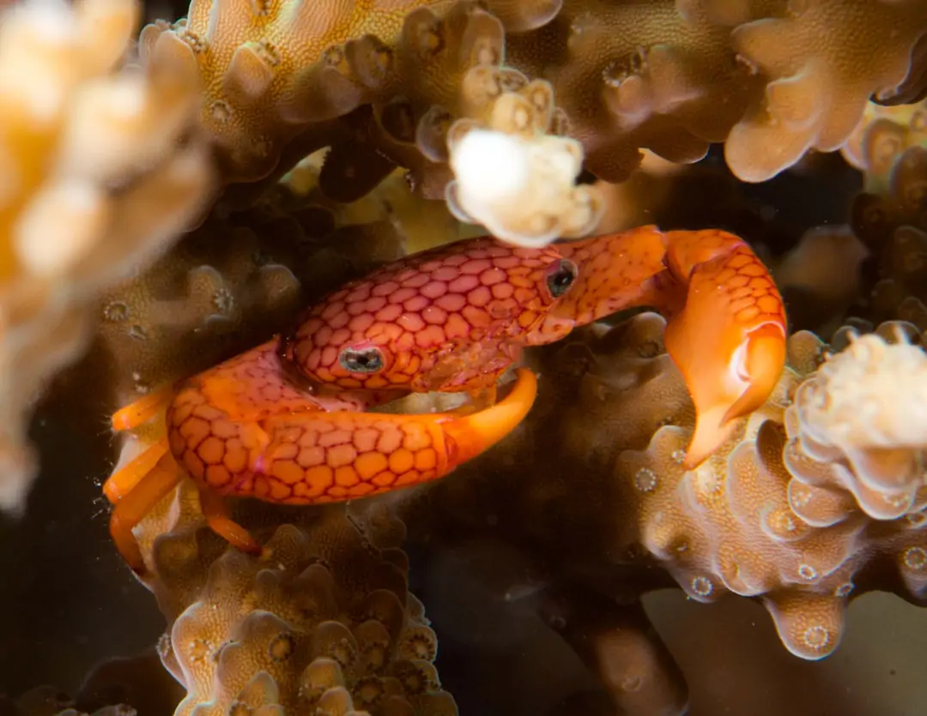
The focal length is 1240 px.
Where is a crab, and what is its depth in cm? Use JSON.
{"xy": [442, 346], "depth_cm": 4.5}
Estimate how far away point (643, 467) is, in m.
0.045
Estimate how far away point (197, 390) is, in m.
0.044
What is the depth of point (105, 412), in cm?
4.6
